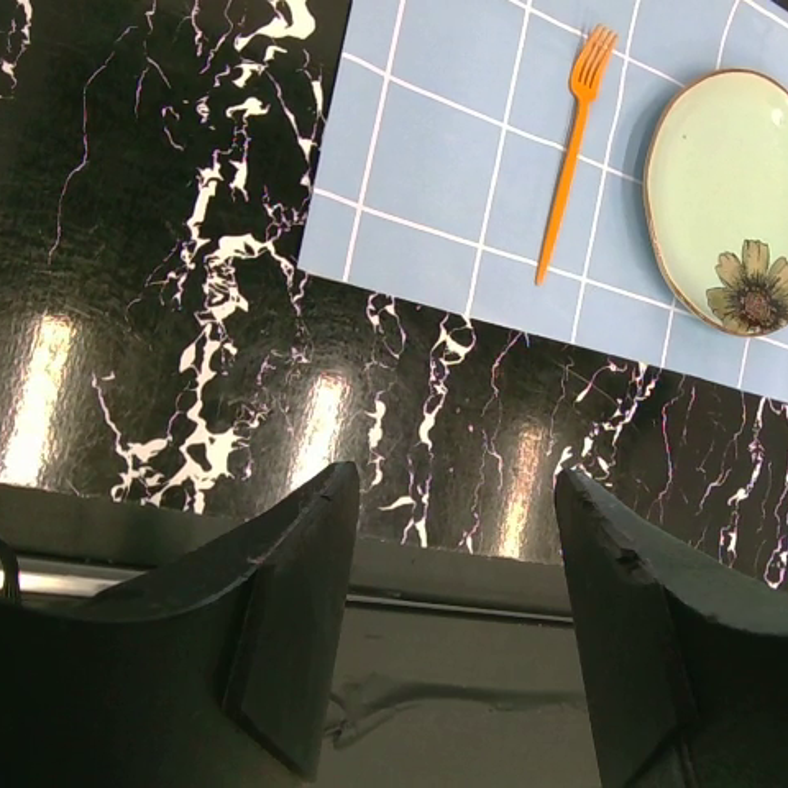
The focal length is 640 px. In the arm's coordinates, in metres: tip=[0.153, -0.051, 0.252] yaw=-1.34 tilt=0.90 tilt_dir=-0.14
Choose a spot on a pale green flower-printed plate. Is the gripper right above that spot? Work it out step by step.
Pale green flower-printed plate: at (739, 187)
Going straight down, the gripper lands at: (288, 413)
Offset right in the picture ≈ 0.342 m
Offset up in the picture ≈ 0.170 m
Picture right, in the arm's axes = (cos(yaw), sin(yaw)) = (cos(-1.34), sin(-1.34)) = (0.229, -0.973)
Picture up, in the arm's axes = (-sin(yaw), cos(yaw)) = (0.973, 0.229)
Move = offset right · picture right + offset up · picture up = 0.342 · (0.229, -0.973) + 0.170 · (0.973, 0.229) = (0.244, -0.294) m
New position = tip + move = (0.153, -0.051) + (0.244, -0.294) = (0.397, -0.345) m
Distance to move = √(0.244² + (-0.294)²) = 0.382 m
Lined up (within 0.02 m)? 0.382 ≥ 0.02, so no
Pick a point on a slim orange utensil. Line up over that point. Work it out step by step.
Slim orange utensil: at (593, 56)
Going straight down, the gripper lands at: (288, 413)
Offset right in the picture ≈ 0.205 m
Offset up in the picture ≈ 0.244 m
Picture right, in the arm's axes = (cos(yaw), sin(yaw)) = (cos(-1.34), sin(-1.34)) = (0.229, -0.973)
Picture up, in the arm's axes = (-sin(yaw), cos(yaw)) = (0.973, 0.229)
Move = offset right · picture right + offset up · picture up = 0.205 · (0.229, -0.973) + 0.244 · (0.973, 0.229) = (0.284, -0.144) m
New position = tip + move = (0.153, -0.051) + (0.284, -0.144) = (0.437, -0.195) m
Distance to move = √(0.284² + (-0.144)²) = 0.318 m
Already lined up (within 0.02 m)? 0.318 ≥ 0.02, so no
